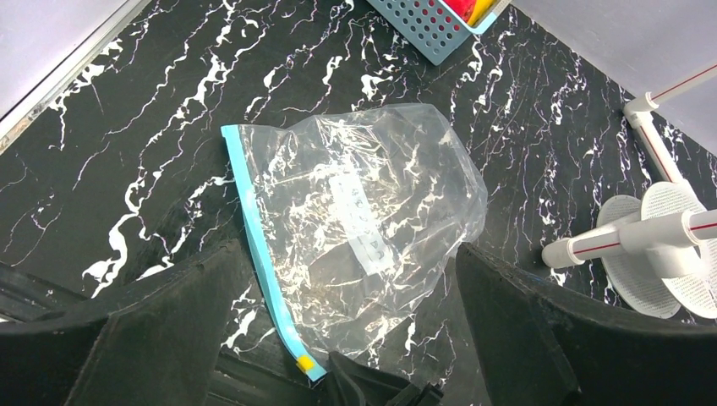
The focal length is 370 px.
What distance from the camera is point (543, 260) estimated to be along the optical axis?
0.50 meters

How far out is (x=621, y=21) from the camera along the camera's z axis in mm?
630

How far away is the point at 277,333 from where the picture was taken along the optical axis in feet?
1.12

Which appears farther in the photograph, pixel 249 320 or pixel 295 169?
pixel 295 169

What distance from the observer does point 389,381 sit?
31.3 cm

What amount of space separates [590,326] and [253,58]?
0.43 meters

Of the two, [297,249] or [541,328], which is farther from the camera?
[297,249]

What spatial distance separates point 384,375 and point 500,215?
280mm

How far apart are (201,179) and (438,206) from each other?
27.5cm

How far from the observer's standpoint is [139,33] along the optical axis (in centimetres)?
38.1

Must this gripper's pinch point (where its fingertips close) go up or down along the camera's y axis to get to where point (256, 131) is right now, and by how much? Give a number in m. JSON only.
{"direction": "up", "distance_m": 0.098}

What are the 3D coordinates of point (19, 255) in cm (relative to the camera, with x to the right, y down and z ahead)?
(-26.7, 3.9, 28.9)

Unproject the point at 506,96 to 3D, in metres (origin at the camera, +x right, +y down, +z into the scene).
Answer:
(0.243, -0.174, 0.573)

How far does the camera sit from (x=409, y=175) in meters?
0.46

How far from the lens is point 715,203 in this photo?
715mm

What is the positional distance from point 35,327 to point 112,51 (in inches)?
15.60

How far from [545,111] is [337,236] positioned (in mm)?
436

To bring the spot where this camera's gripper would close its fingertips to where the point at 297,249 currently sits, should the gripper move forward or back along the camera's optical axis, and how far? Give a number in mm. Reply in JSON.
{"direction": "forward", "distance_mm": 225}

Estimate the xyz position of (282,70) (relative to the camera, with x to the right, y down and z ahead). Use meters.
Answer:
(-0.082, -0.161, 0.433)

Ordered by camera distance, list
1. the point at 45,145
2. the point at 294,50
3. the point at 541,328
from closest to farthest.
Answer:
the point at 541,328 → the point at 45,145 → the point at 294,50

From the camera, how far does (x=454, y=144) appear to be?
1.587 feet

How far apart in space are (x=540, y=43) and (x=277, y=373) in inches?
26.99

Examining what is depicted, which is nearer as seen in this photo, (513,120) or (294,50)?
(294,50)

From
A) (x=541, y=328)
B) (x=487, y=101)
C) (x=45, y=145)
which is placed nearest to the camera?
(x=541, y=328)

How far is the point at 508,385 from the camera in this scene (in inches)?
3.99

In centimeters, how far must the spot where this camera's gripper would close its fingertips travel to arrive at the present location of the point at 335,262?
24.0

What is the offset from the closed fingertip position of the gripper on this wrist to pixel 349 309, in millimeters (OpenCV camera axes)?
(0, 88, 227)
